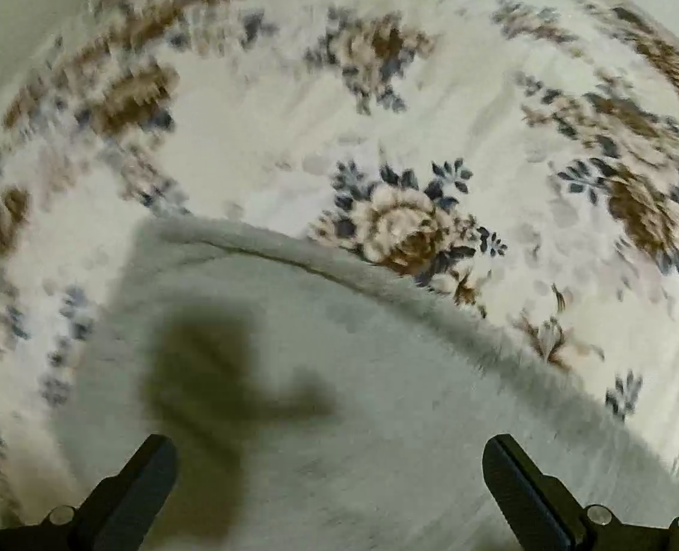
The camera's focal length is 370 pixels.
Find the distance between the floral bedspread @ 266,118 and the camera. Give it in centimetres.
44.0 centimeters

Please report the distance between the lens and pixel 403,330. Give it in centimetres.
36.6 centimeters

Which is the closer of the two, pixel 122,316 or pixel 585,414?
pixel 585,414

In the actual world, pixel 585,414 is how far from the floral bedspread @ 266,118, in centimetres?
52.7 centimeters

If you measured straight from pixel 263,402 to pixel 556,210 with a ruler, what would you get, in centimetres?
41.0 centimeters

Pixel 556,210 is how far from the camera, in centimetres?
39.2 centimeters

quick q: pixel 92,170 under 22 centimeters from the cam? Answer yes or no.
no

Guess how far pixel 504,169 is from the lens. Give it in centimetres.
40.9 centimeters

